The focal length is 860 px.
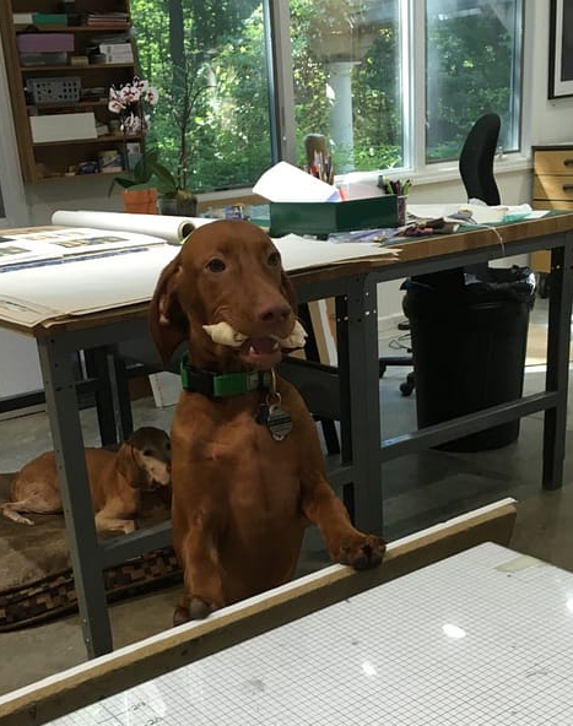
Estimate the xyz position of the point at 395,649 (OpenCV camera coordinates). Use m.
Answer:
(0.11, 0.28, 0.85)

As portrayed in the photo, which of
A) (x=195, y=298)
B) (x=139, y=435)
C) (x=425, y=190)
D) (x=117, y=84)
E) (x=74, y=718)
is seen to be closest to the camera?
(x=74, y=718)

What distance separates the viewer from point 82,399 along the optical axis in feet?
11.2

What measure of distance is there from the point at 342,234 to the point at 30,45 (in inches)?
72.7

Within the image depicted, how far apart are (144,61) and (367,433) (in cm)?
263

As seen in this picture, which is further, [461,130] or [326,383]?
[461,130]

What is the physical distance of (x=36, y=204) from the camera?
3617 millimetres

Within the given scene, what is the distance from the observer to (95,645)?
5.36 ft

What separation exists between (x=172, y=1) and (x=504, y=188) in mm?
2375

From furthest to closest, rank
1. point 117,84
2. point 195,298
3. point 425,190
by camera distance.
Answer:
1. point 425,190
2. point 117,84
3. point 195,298

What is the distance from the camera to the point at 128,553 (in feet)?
5.42

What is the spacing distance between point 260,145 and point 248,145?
0.25ft

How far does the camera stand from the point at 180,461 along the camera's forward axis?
1296 mm

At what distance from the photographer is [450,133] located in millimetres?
5118

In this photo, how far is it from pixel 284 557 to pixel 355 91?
379 cm

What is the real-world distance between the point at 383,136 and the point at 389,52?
459 mm

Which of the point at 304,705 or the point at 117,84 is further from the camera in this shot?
the point at 117,84

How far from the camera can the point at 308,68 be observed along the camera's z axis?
444cm

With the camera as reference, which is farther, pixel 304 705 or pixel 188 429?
pixel 188 429

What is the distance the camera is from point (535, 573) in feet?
3.20

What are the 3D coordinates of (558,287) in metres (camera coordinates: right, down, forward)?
(0.78, -0.22, 2.46)

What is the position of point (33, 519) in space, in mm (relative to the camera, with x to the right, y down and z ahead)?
(-687, 425, 2343)

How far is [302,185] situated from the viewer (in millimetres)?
2317
